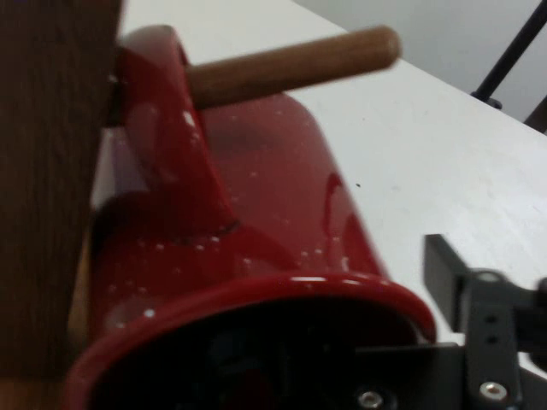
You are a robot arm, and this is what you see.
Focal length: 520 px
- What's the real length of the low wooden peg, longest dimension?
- 5 cm
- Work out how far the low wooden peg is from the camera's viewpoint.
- 11 cm
